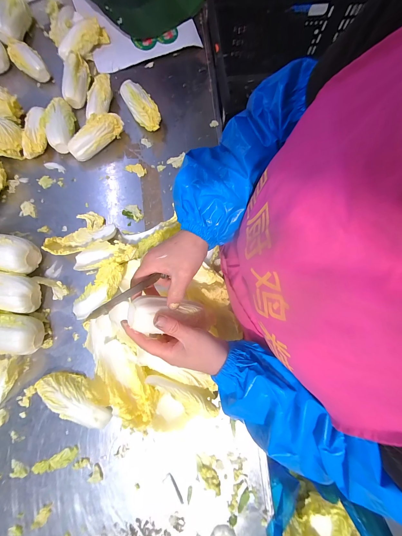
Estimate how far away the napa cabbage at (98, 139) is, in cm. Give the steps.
Edges: (69, 152), (118, 115)
Physical size ~ 14.3 cm
Apparent size = sqrt((118 - 69)**2 + (152 - 115)**2) = 61 px
Focal length ~ 230 px
Depth = focal length * physical size / apparent size = 230 * 14.3 / 61 = 53.9 cm
